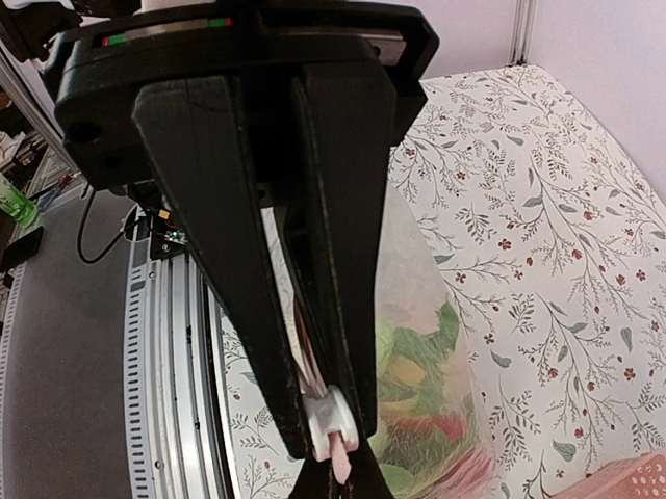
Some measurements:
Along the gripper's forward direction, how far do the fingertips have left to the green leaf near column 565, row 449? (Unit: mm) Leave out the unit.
98
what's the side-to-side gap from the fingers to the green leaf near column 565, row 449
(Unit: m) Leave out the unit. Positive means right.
+0.246
